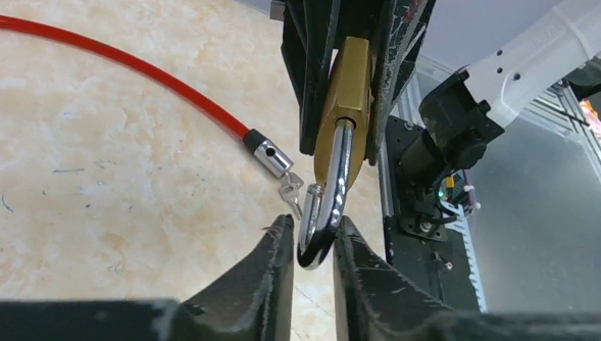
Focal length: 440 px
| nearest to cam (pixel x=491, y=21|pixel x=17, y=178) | Pixel x=17, y=178. |
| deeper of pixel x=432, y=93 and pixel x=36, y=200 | Pixel x=432, y=93. |
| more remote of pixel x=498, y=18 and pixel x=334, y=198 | Pixel x=498, y=18. |
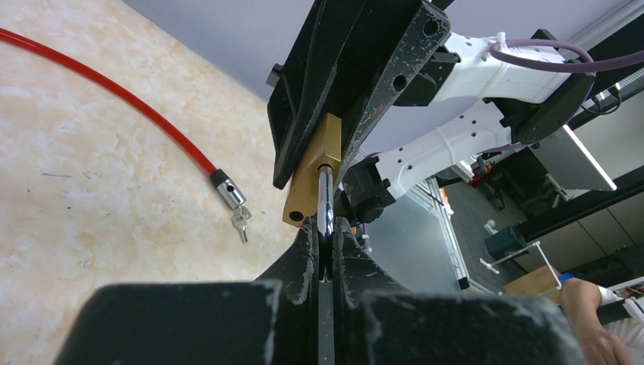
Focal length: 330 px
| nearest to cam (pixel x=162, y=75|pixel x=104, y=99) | Pixel x=104, y=99. |
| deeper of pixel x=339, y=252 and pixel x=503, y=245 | Pixel x=503, y=245. |
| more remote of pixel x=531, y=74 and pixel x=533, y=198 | Pixel x=533, y=198. |
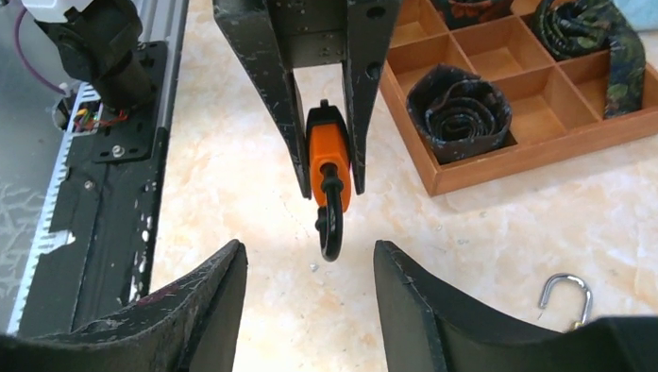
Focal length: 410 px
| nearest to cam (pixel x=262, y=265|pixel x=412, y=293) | Pixel x=412, y=293. |
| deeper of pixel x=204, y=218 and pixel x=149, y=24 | Pixel x=149, y=24. |
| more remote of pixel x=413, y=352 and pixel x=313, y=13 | Pixel x=313, y=13. |
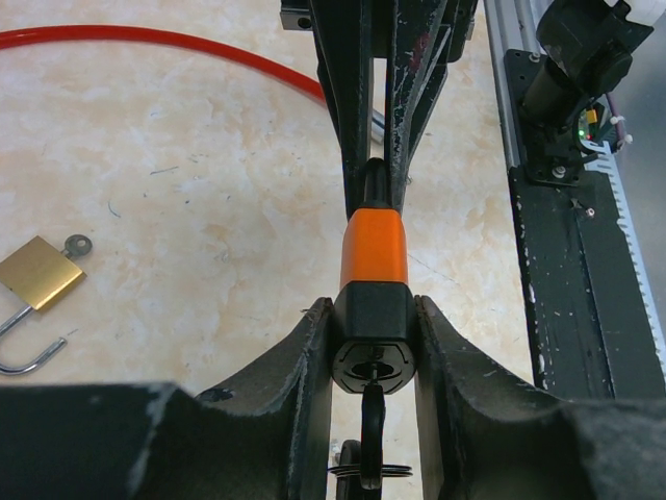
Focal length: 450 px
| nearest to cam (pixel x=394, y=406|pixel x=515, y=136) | Pixel x=394, y=406. |
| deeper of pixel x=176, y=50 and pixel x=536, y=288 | Pixel x=176, y=50. |
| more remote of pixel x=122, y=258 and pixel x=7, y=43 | Pixel x=7, y=43. |
